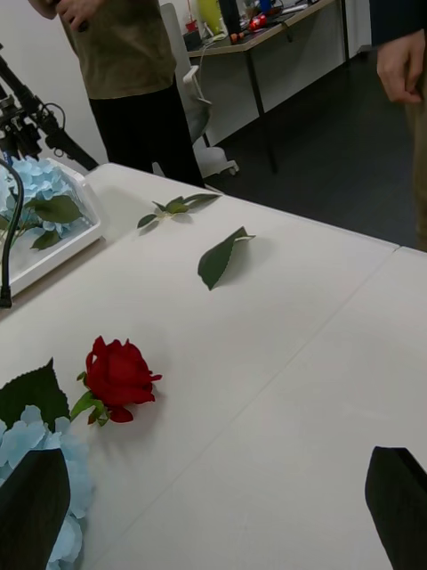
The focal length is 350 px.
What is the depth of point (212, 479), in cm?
29.5
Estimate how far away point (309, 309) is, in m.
0.388
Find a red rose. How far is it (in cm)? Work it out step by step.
Position in the image: (116, 375)
Edge pixels: (92, 347), (141, 403)
Size in pixels = √((141 − 92)² + (403 − 347)²) = 74 px
True size ≈ 7.7 cm
Depth = focal length × true size ÷ size in pixels = 350 × 7.7 ÷ 74 = 36.4 cm
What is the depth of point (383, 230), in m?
1.526
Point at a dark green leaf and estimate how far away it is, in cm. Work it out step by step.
Position in the image: (213, 264)
Edge pixels: (201, 279), (242, 227)
Size in pixels = √((242 − 201)² + (279 − 227)²) = 66 px
True size ≈ 9.1 cm
Depth = focal length × true size ÷ size in pixels = 350 × 9.1 ÷ 66 = 48.3 cm
